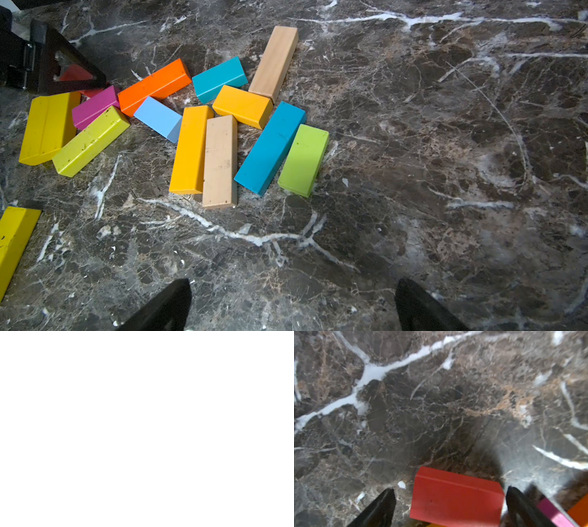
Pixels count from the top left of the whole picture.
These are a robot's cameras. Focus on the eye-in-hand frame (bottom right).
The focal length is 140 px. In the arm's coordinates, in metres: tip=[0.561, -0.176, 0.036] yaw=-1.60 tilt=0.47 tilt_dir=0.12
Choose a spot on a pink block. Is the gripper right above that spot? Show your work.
Pink block: at (556, 517)
Spot straight below the gripper: (448, 493)
Offset right in the image ≈ 0.068 m
Offset up in the image ≈ -0.009 m
Image right, in the arm's axes = (cos(yaw), sin(yaw)) = (cos(-1.60), sin(-1.60)) = (-0.029, -1.000)
Image up, in the arm's axes = (-sin(yaw), cos(yaw)) = (1.000, -0.029)
Move = offset right · image right + offset up · image up = 0.068 · (-0.029, -1.000) + (-0.009) · (1.000, -0.029) = (-0.011, -0.068) m
Goal = tip + move = (0.561, -0.176) + (-0.011, -0.068) = (0.550, -0.244) m
Distance to move = √((-0.011)² + (-0.068)²) = 0.069 m
Lined up (within 0.02 m)? 0.069 ≥ 0.02, so no
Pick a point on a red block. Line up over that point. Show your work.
Red block: at (456, 501)
Spot straight below the gripper: (448, 493)
Offset right in the image ≈ 0.006 m
Offset up in the image ≈ -0.003 m
Image right, in the arm's axes = (cos(yaw), sin(yaw)) = (cos(-1.60), sin(-1.60)) = (-0.029, -1.000)
Image up, in the arm's axes = (-sin(yaw), cos(yaw)) = (1.000, -0.029)
Move = offset right · image right + offset up · image up = 0.006 · (-0.029, -1.000) + (-0.003) · (1.000, -0.029) = (-0.003, -0.006) m
Goal = tip + move = (0.561, -0.176) + (-0.003, -0.006) = (0.558, -0.182) m
Distance to move = √((-0.003)² + (-0.006)²) = 0.007 m
Lined up before moving (within 0.02 m)? 0.007 < 0.02, so yes
